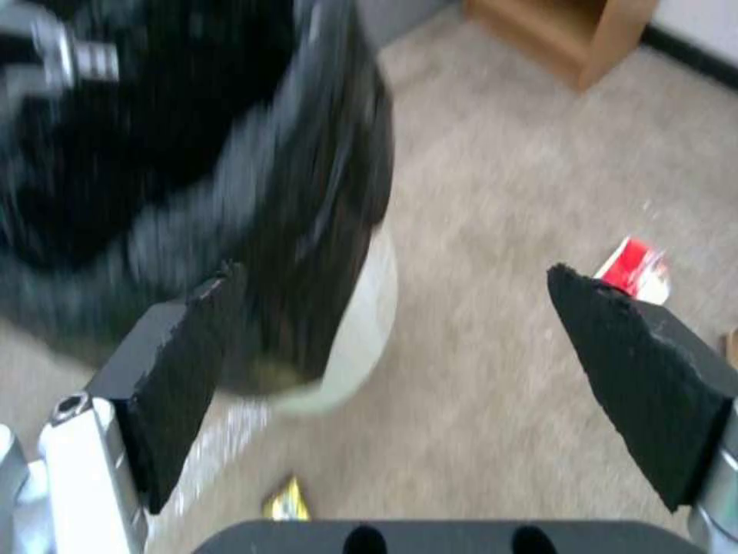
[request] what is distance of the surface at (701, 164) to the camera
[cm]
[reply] 83.2
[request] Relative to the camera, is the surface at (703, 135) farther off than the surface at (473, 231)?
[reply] Yes
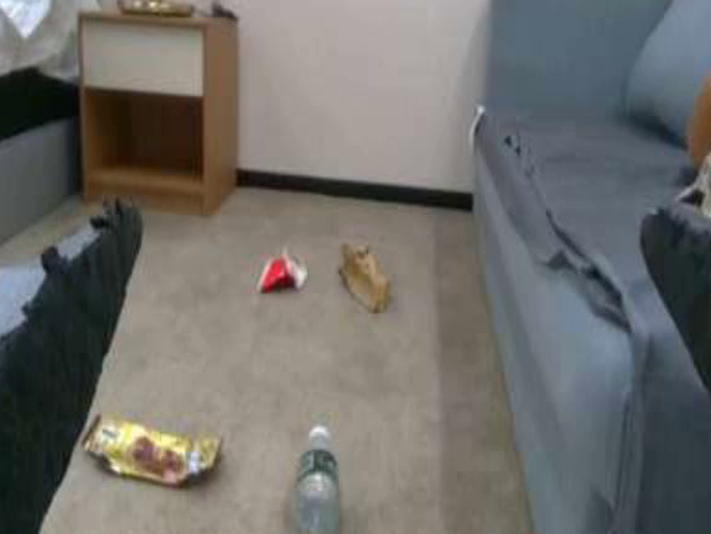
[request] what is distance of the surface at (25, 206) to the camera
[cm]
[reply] 159.8
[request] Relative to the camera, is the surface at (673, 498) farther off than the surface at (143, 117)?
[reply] No
